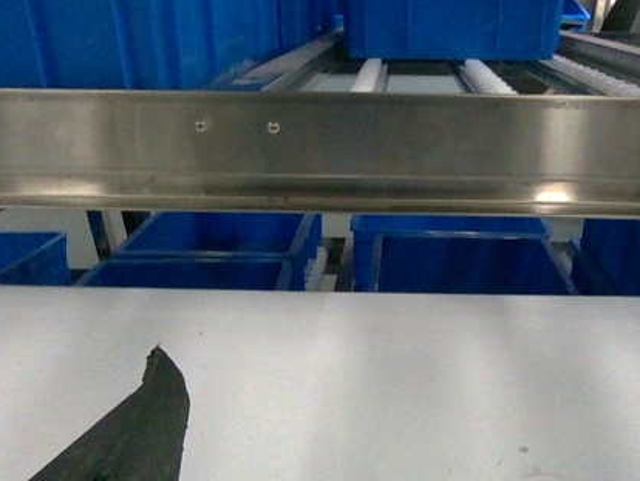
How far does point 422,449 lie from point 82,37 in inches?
15.53

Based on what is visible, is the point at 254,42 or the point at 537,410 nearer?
the point at 537,410

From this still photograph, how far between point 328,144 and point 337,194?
0.141 ft

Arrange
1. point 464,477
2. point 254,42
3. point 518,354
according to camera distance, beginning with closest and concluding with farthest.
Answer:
1. point 464,477
2. point 518,354
3. point 254,42

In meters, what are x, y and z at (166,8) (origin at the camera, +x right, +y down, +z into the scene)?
(-0.117, -0.180, 0.503)

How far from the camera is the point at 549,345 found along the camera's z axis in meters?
0.490

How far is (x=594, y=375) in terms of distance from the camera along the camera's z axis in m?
0.457

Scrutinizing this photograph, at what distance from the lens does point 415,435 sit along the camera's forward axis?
1.367 ft

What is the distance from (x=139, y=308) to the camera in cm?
57.2

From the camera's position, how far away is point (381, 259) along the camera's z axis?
1.102m

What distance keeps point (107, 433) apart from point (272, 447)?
34.9 centimetres

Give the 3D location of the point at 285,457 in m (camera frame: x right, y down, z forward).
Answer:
(-0.022, 0.141, 0.409)

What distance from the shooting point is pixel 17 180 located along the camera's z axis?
54.1cm

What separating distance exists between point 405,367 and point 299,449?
0.362 ft

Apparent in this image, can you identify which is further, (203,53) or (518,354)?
(203,53)

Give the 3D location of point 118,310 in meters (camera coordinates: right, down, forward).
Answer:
(-0.175, 0.061, 0.571)

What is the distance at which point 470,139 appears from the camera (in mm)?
485

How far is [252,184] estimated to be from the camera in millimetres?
521

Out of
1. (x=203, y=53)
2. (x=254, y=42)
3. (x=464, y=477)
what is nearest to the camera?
(x=464, y=477)

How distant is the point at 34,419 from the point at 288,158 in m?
0.262

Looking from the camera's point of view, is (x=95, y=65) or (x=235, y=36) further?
(x=235, y=36)

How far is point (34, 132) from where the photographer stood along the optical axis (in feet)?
1.704

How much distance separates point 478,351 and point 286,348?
154 mm
